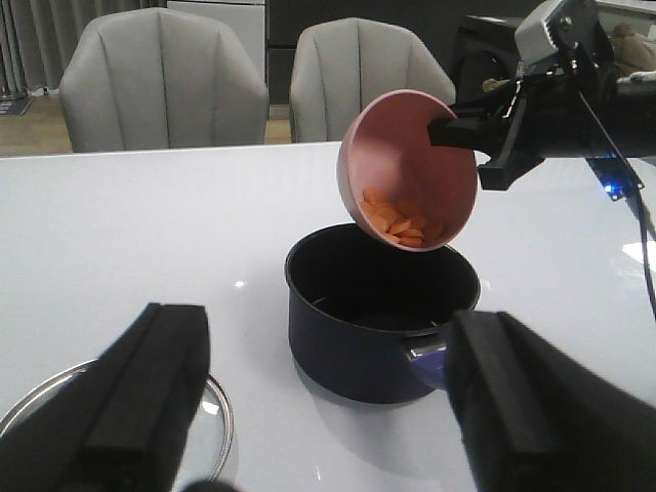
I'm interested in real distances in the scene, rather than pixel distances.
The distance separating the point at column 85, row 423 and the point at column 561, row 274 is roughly 24.8 in.
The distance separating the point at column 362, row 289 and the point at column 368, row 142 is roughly 6.8 in.
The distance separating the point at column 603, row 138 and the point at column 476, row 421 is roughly 12.3 in.
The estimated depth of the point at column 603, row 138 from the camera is 13.5 in.
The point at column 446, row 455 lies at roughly 14.9 in from the camera.
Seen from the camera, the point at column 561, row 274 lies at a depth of 24.1 in.
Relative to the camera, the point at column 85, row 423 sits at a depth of 2.7 in.
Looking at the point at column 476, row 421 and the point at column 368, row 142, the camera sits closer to the point at column 476, row 421.
